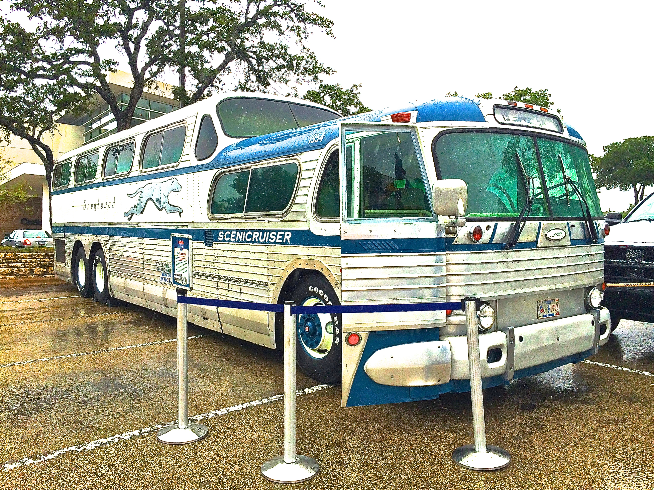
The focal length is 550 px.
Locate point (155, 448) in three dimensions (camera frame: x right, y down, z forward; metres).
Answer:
(-1.29, 1.54, 4.13)

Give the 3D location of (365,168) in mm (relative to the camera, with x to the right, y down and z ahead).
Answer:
(306, -610, 4359)

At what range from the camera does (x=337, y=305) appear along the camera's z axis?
4.66 meters

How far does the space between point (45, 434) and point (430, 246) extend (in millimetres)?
3461

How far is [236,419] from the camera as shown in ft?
15.5

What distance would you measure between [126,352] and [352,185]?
14.6 feet

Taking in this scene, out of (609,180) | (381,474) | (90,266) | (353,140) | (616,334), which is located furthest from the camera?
(609,180)

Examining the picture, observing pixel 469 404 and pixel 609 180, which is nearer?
pixel 469 404

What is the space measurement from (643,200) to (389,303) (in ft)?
19.7

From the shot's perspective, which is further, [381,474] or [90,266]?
[90,266]

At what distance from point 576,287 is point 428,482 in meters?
2.49

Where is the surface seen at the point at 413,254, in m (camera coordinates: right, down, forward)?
(0.66, 0.08, 4.16)

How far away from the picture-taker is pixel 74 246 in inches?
480

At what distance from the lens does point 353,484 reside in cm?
352

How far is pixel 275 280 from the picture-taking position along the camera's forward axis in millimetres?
5773

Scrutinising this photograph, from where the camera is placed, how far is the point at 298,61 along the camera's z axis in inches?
842

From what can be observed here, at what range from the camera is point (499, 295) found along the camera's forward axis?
439 centimetres

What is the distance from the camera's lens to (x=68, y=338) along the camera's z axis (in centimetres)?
807

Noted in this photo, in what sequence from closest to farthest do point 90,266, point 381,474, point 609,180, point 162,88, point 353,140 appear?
point 381,474 < point 353,140 < point 90,266 < point 162,88 < point 609,180

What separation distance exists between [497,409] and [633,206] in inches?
219

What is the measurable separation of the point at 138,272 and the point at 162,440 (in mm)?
5391

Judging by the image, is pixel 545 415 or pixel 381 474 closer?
pixel 381 474

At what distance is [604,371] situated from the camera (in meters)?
6.01
